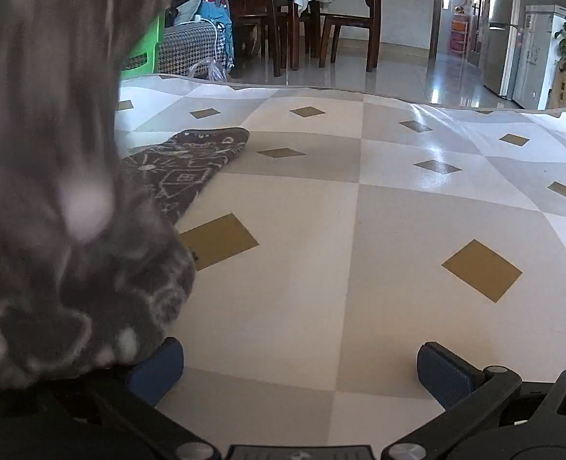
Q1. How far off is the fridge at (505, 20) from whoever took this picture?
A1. 191.1 centimeters

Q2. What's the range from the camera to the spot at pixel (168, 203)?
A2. 26.3 centimeters

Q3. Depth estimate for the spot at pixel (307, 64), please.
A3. 249.0 centimeters

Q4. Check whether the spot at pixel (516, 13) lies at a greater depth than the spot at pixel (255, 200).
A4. Yes

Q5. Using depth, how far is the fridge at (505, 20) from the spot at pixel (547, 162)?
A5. 240.9 centimeters

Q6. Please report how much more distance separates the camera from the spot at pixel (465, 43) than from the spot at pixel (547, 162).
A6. 339.4 centimeters

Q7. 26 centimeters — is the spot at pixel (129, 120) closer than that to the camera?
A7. No

